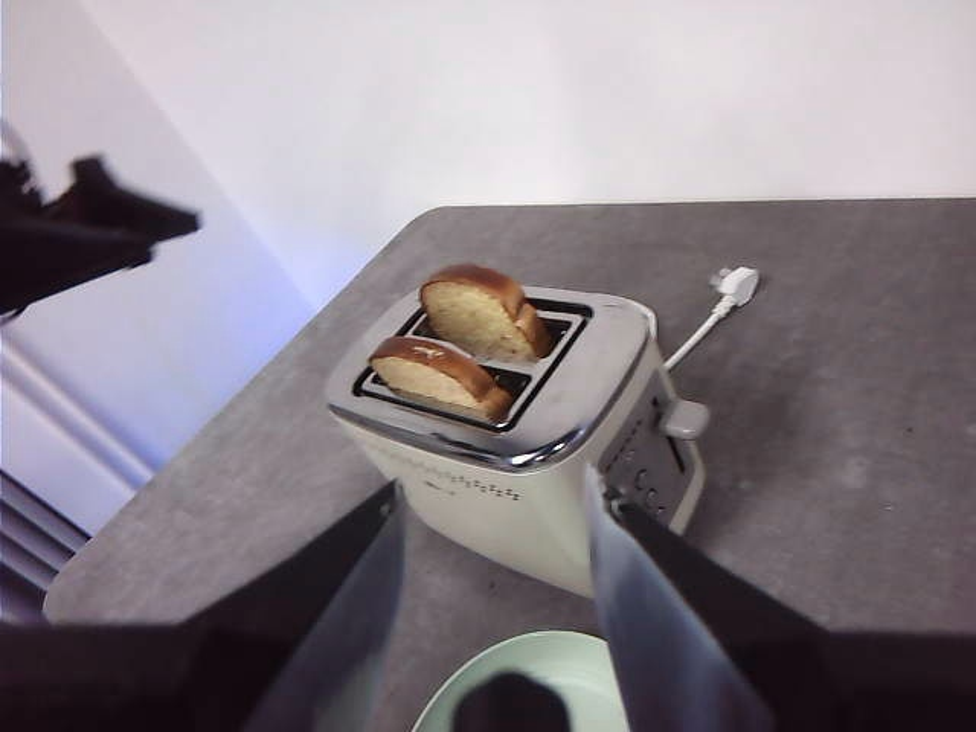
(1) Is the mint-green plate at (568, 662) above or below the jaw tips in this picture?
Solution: Below
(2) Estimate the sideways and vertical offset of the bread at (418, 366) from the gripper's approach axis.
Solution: Left by 5.4 centimeters and down by 9.2 centimeters
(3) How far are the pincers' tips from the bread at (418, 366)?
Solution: 33.1 centimeters
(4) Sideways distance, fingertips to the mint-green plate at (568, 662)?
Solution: Right by 4.5 centimeters
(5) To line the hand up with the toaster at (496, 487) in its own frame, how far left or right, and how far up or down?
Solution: Left by 0.3 centimeters and down by 15.8 centimeters
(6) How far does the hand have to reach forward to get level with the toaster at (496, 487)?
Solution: 27.3 centimeters
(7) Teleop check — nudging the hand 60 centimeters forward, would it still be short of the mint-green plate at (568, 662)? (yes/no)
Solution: No
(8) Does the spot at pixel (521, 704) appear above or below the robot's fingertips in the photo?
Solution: Below
